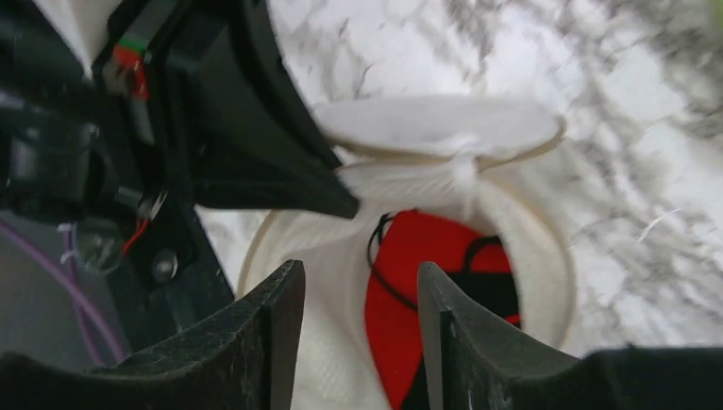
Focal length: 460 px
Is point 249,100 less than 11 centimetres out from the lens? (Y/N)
N
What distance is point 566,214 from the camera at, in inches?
about 12.5 inches
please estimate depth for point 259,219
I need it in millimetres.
about 419 millimetres
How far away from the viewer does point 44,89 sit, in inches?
about 6.5 inches
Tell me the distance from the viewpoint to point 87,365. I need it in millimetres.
about 471 millimetres
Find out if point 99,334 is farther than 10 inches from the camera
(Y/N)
Y
